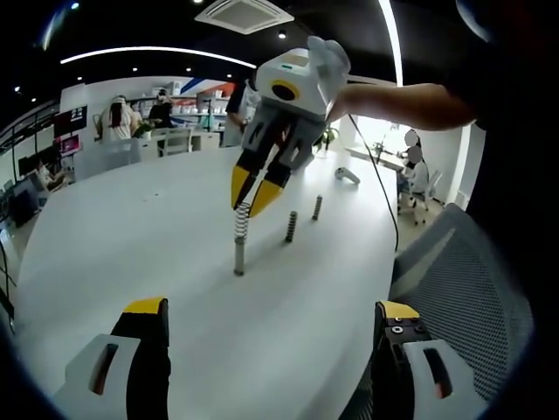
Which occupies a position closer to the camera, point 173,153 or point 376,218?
point 376,218

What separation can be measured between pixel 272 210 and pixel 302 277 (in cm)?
21.3

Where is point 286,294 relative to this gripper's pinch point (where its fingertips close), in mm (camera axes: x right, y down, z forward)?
(11, 42, 112)

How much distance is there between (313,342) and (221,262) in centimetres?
17.2

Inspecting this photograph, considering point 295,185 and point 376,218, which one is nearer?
point 376,218

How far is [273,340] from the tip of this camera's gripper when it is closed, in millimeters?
90

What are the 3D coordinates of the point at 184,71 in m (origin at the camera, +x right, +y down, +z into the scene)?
(-2.415, -3.865, 3.308)

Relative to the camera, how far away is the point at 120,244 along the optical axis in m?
0.250

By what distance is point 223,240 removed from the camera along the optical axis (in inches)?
12.42

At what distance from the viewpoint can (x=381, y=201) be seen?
1.988 ft

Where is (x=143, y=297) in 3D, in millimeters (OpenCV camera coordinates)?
(-171, 104, 178)

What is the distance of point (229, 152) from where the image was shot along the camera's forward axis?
109.7 centimetres

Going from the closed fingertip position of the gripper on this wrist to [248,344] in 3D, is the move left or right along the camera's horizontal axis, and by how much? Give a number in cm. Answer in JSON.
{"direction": "left", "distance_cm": 3.2}

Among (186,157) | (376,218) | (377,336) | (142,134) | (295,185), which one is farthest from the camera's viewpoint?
(142,134)

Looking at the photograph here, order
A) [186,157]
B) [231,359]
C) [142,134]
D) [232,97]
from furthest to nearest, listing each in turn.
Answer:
[142,134]
[232,97]
[186,157]
[231,359]

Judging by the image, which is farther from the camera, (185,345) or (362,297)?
(362,297)

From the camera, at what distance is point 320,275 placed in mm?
265

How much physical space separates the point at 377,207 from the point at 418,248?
0.298 meters

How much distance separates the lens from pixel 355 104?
0.707 ft

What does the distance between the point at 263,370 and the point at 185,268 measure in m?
0.178

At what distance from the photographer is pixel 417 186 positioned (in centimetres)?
251.9

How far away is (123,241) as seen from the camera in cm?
25.9

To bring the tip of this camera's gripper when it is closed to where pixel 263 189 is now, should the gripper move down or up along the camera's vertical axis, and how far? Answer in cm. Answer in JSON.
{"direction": "up", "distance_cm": 8.8}

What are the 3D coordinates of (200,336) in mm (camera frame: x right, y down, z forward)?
(-81, 127, 157)

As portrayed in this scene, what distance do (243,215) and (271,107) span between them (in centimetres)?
12.9

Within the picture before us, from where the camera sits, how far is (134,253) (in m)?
0.243

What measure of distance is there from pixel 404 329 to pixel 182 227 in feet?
1.201
